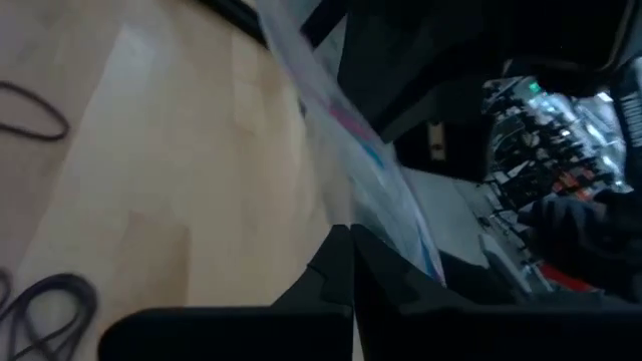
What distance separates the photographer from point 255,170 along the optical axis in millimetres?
337

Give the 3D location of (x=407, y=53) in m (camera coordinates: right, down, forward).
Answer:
(0.034, -0.052, 0.130)

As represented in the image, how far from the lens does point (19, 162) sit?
18.8cm

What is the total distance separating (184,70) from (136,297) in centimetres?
25.7

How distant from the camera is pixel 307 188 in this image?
38.8 centimetres

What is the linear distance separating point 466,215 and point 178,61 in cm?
365.7

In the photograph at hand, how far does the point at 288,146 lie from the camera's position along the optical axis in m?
0.414

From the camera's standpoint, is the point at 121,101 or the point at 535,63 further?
the point at 121,101

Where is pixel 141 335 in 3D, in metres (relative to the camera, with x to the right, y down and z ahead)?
(-0.020, 0.017, 0.035)

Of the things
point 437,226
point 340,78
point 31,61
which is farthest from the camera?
point 437,226

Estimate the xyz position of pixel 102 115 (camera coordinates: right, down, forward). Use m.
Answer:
(-0.169, -0.052, 0.247)

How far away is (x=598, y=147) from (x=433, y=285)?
15.762 feet

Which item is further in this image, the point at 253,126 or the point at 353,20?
the point at 253,126

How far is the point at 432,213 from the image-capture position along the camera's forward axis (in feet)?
9.194

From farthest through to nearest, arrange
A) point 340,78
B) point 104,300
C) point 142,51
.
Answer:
point 142,51 > point 104,300 > point 340,78

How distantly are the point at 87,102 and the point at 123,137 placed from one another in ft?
0.120

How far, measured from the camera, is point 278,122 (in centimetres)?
43.1

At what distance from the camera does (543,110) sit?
4.286 meters

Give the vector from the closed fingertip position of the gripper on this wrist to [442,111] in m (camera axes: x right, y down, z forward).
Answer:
(0.048, -0.054, 0.048)

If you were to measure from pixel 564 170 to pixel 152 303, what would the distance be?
15.795 feet

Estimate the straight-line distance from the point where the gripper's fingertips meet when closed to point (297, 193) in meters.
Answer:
0.259

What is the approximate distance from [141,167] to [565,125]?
4.993 m

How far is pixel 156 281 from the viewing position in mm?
202

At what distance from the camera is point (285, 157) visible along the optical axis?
39.2 centimetres

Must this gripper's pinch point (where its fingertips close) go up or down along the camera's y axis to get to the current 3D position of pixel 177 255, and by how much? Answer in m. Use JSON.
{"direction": "down", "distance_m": 0.030}

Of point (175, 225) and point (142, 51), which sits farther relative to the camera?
point (142, 51)

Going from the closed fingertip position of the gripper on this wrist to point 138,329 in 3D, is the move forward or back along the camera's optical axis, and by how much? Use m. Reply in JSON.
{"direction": "back", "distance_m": 0.074}
